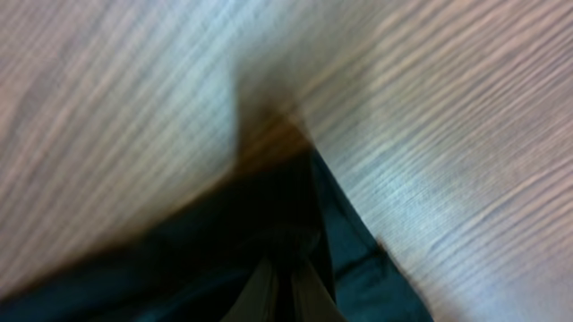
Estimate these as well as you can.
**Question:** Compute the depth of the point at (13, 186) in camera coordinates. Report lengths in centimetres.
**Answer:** 20.7 centimetres

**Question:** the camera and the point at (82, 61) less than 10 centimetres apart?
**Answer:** No

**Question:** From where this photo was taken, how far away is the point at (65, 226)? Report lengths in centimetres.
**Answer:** 22.0 centimetres

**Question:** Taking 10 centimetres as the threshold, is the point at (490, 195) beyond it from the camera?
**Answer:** Yes

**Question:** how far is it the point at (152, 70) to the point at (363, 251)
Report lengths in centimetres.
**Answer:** 20.3 centimetres

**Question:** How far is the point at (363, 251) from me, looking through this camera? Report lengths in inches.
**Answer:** 9.2 inches

